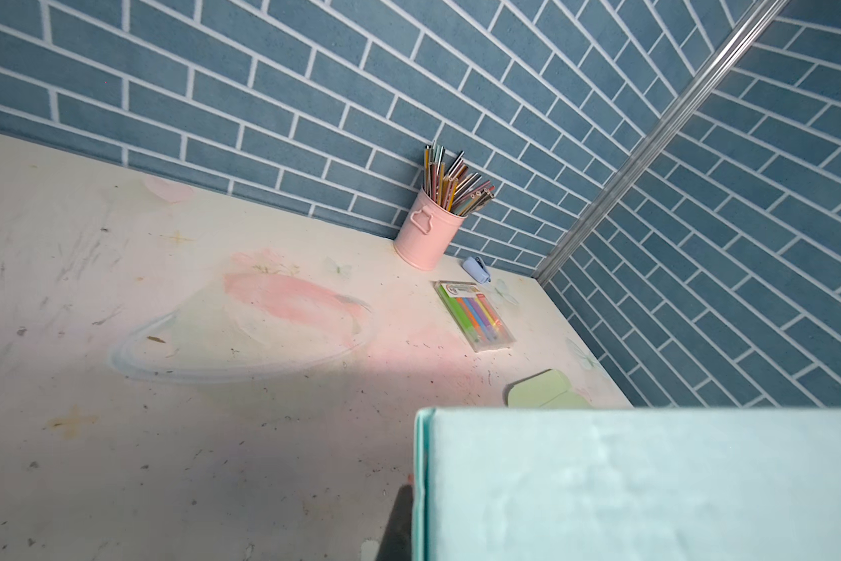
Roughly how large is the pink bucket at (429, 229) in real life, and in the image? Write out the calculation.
Real size: about 11.2 cm
Opposite edges: (407, 262), (440, 207)
Size in the image = sqrt((440 - 407)^2 + (262 - 207)^2) = 64 px
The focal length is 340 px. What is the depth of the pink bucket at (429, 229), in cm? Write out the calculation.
Depth = focal length * real size / size in the image = 340 * 11.2 / 64 = 59.5 cm
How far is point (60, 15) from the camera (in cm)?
35.5
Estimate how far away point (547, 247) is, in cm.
92.2
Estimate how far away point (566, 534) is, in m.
0.058
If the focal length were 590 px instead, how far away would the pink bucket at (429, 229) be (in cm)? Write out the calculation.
Depth = focal length * real size / size in the image = 590 * 11.2 / 64 = 103.2 cm
